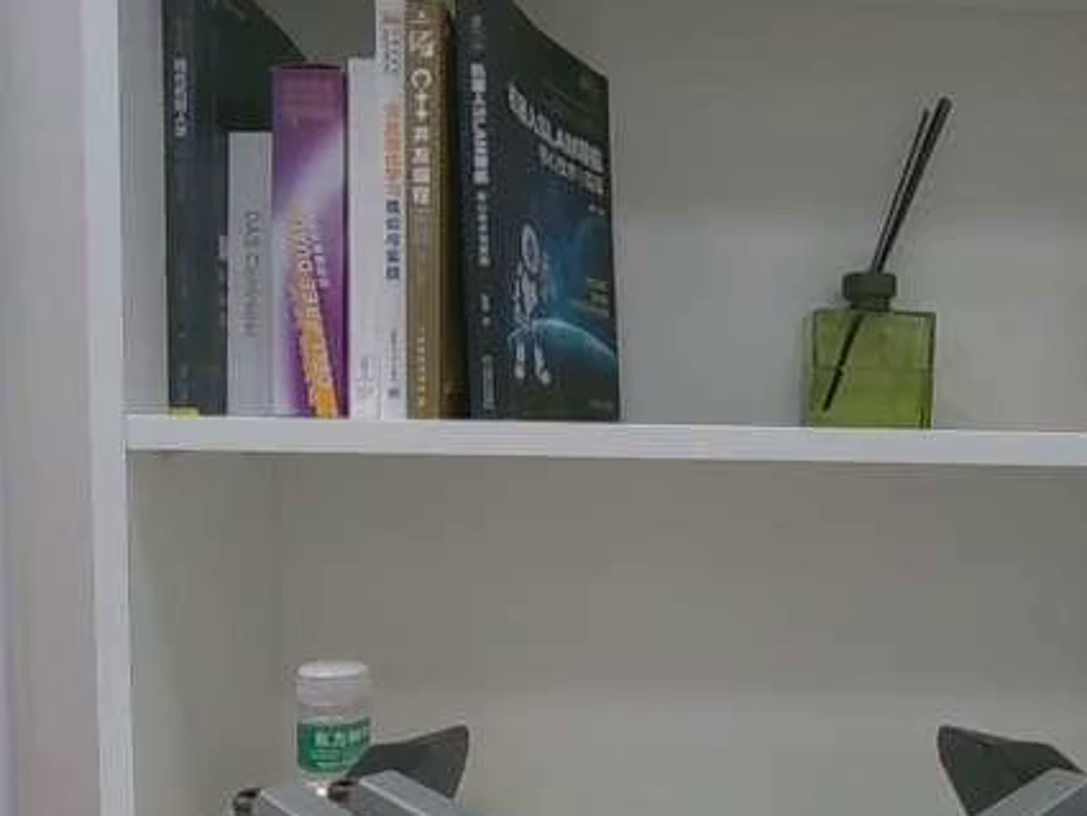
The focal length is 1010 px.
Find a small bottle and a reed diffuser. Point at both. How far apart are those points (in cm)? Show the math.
Small bottle: at (333, 686), depth ≈ 56.2 cm
Reed diffuser: at (868, 379), depth ≈ 73.6 cm
Offset in the image plane ≈ 38.8 cm
Depth offset = 73.6 - 56.2 = 17.4 cm
Distance = √(offset in the image plane² + depth offset²) = √(38.8² + 17.4²) = 42.5 cm
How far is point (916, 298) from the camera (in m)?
0.77
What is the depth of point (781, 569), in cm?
78.1
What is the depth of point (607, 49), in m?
0.74
